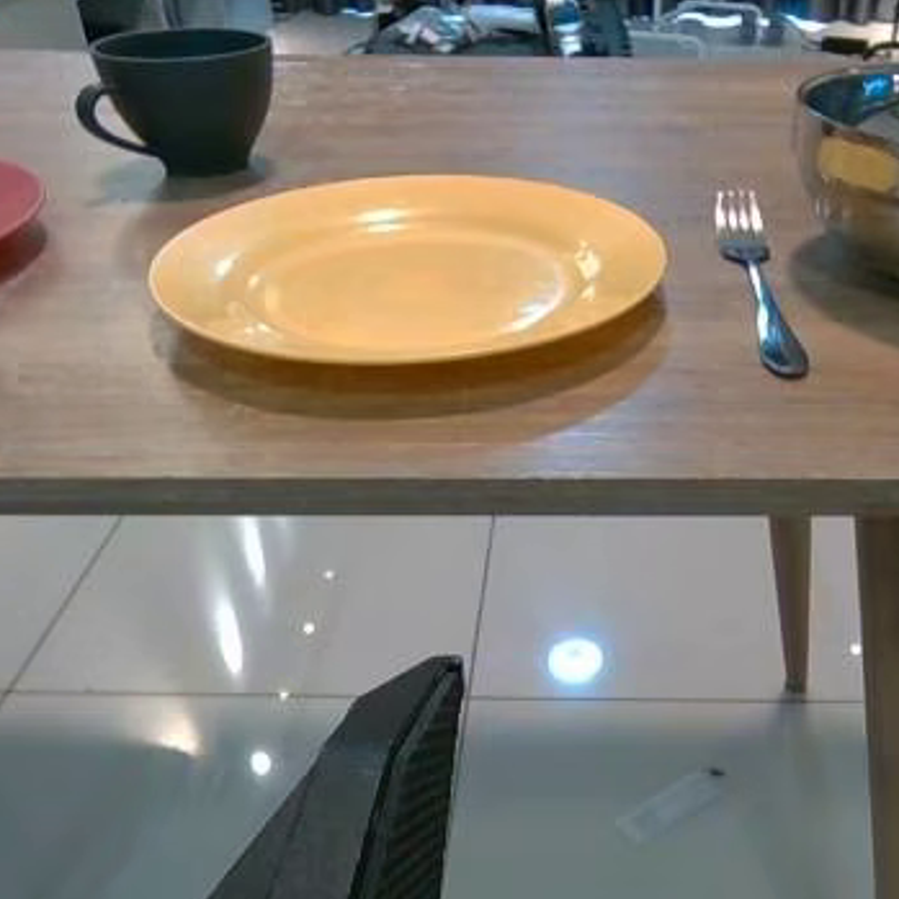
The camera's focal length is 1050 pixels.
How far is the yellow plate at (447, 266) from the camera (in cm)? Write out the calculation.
Actual size ≈ 20.0 cm
Opposite edges: (150, 284), (664, 254)
Size in pixels = √((664 - 150)² + (284 - 254)²) = 515 px
Depth = focal length · actual size / size in pixels = 1050 · 20.0 / 515 = 40.8 cm
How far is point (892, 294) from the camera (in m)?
0.43
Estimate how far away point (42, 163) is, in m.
0.58
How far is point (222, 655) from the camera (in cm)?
126.8
